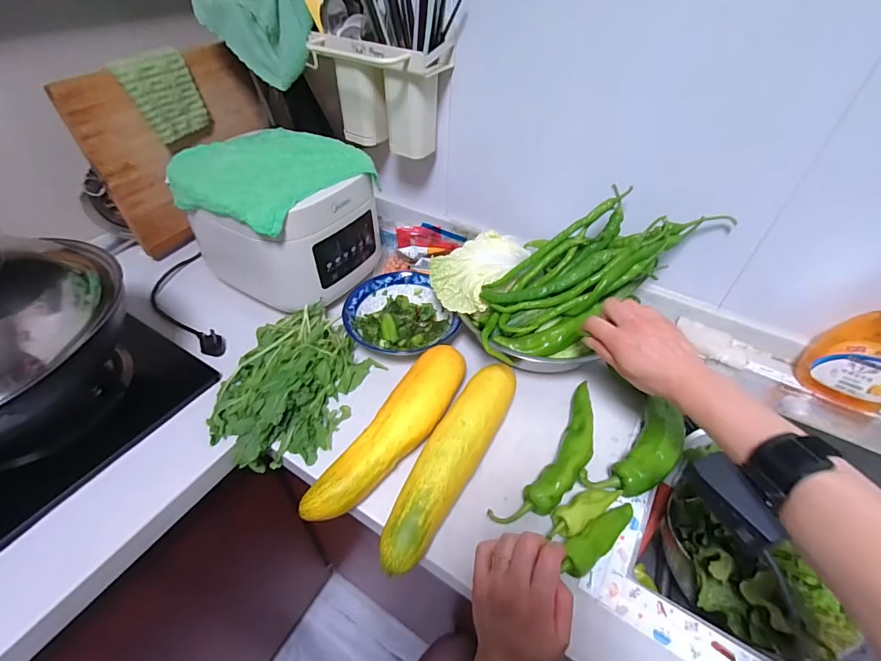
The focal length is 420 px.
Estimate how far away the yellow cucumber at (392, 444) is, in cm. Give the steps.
Opposite edges: (459, 352), (317, 521)
Real span ≈ 25.8 cm
Span in pixels = √((459 - 317)² + (521 - 352)²) = 221 px
Depth = focal length · real span / span in pixels = 420 · 25.8 / 221 = 49.0 cm
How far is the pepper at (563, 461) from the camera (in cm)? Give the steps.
Opposite edges: (586, 384), (490, 519)
Real span ≈ 19.8 cm
Span in pixels = √((586 - 490)² + (519 - 384)²) = 166 px
Depth = focal length · real span / span in pixels = 420 · 19.8 / 166 = 50.1 cm
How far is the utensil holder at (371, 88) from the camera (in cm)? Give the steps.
Opposite edges: (306, 64), (454, 64)
Real span ≈ 23.7 cm
Span in pixels = 454 - 306 = 148 px
Depth = focal length · real span / span in pixels = 420 · 23.7 / 148 = 67.3 cm
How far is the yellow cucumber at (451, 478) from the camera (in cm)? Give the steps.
Opposite edges: (508, 366), (384, 572)
Real span ≈ 27.5 cm
Span in pixels = √((508 - 384)² + (572 - 366)²) = 240 px
Depth = focal length · real span / span in pixels = 420 · 27.5 / 240 = 48.1 cm
